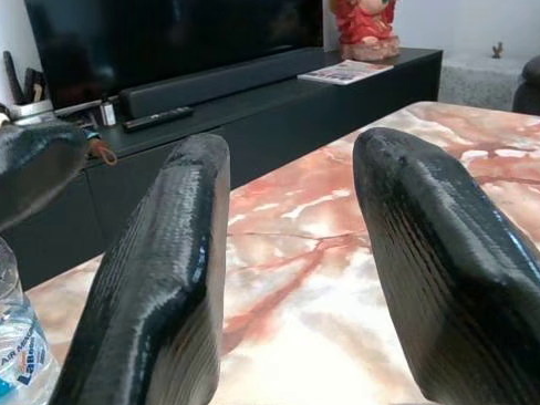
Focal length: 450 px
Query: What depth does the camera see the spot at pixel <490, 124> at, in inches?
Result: 22.0 inches
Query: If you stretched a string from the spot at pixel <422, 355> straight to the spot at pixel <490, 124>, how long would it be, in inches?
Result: 21.8 inches
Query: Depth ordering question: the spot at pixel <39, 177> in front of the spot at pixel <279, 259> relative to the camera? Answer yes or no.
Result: Yes
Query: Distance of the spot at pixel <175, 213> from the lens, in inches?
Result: 2.5 inches
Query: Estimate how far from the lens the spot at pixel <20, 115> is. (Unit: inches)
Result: 42.9 inches
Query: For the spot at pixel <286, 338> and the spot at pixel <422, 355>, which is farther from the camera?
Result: The spot at pixel <286, 338>
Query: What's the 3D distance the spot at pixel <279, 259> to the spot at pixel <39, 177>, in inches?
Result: 8.5 inches
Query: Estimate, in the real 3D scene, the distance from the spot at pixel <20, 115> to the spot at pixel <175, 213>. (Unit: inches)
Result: 47.9 inches
